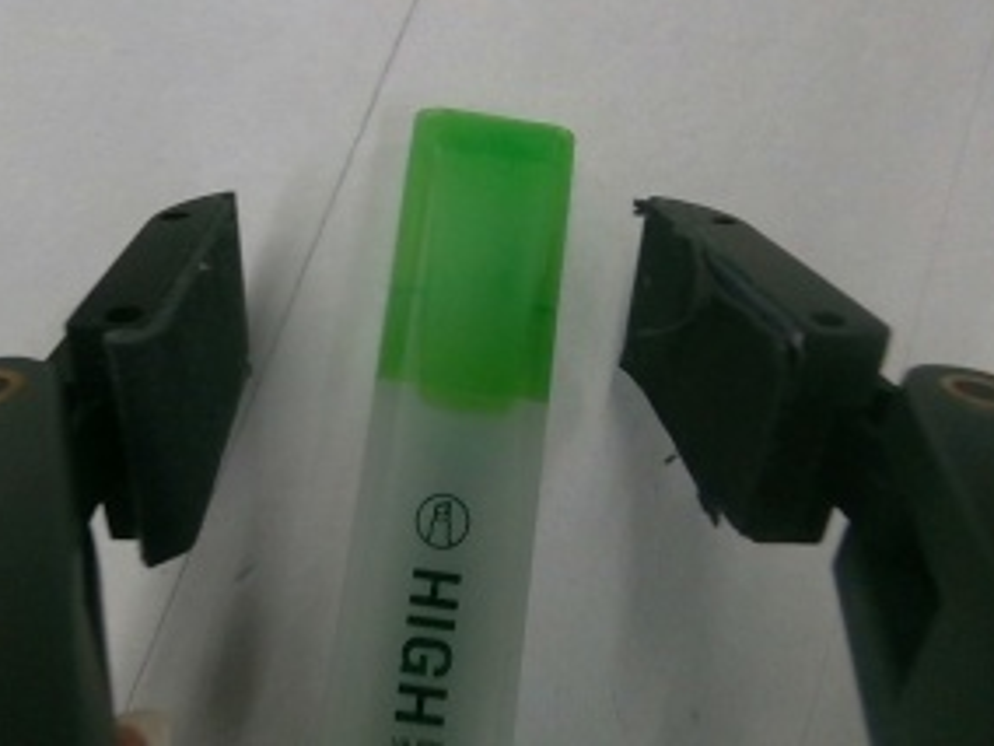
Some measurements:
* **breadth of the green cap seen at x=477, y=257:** 2.2 centimeters
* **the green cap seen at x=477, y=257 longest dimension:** 4.1 centimeters
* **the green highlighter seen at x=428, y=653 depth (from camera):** 9.5 centimeters
